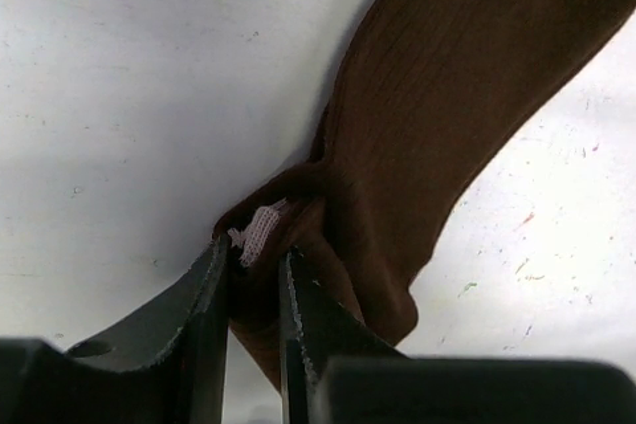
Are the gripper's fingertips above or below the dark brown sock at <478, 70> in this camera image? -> below
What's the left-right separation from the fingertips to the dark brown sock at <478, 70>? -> 2.7 inches right
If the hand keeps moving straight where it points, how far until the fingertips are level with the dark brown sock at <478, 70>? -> 2.2 inches
